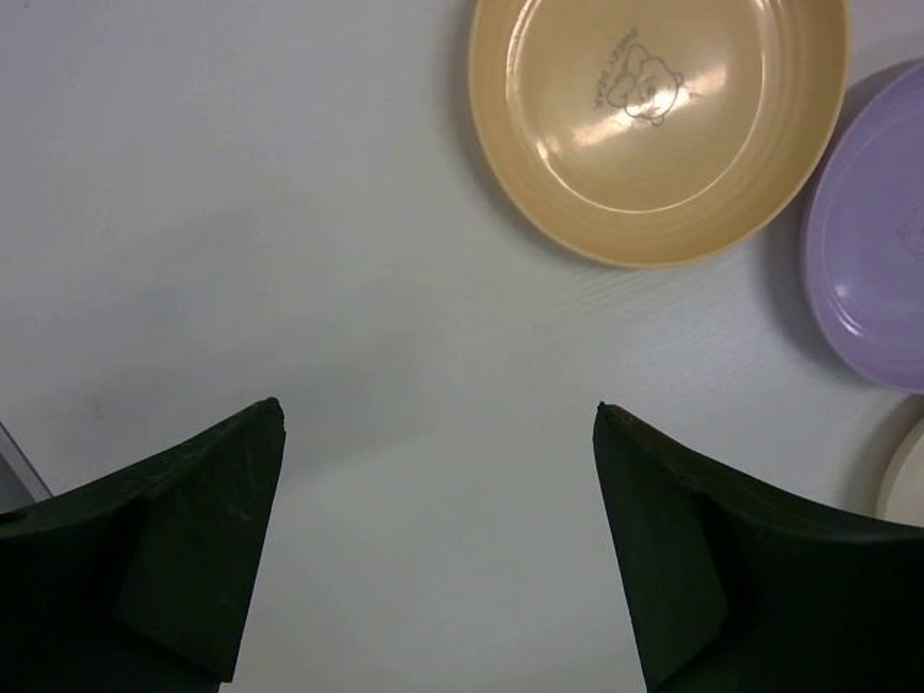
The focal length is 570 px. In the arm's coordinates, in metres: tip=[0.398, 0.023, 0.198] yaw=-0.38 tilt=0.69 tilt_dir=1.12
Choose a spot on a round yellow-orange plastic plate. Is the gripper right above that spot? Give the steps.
Round yellow-orange plastic plate: at (653, 129)
Going straight down, the gripper lands at: (437, 323)
Error right in the image ≈ 0.121 m
Error up in the image ≈ 0.106 m
Image right, in the arm's axes = (cos(yaw), sin(yaw)) = (cos(-0.38), sin(-0.38)) = (0.929, -0.371)
Image up, in the arm's axes = (-sin(yaw), cos(yaw)) = (0.371, 0.929)
Move = error right × image right + error up × image up = 0.121 × (0.929, -0.371) + 0.106 × (0.371, 0.929) = (0.152, 0.054) m
Target = tip + move = (0.398, 0.023) + (0.152, 0.054) = (0.550, 0.077) m
Length of the move = √(0.152² + 0.054²) = 0.161 m
Lined up (within 0.02 m)? 0.161 ≥ 0.02, so no
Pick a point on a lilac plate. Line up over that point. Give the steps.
Lilac plate: at (864, 217)
Going straight down, the gripper lands at: (437, 323)
Error right in the image ≈ 0.252 m
Error up in the image ≈ 0.057 m
Image right, in the arm's axes = (cos(yaw), sin(yaw)) = (cos(-0.38), sin(-0.38)) = (0.929, -0.371)
Image up, in the arm's axes = (-sin(yaw), cos(yaw)) = (0.371, 0.929)
Move = error right × image right + error up × image up = 0.252 × (0.929, -0.371) + 0.057 × (0.371, 0.929) = (0.255, -0.041) m
Target = tip + move = (0.398, 0.023) + (0.255, -0.041) = (0.653, -0.018) m
Length of the move = √(0.255² + (-0.041)²) = 0.258 m
Lined up before moving (within 0.02 m)? 0.258 ≥ 0.02, so no
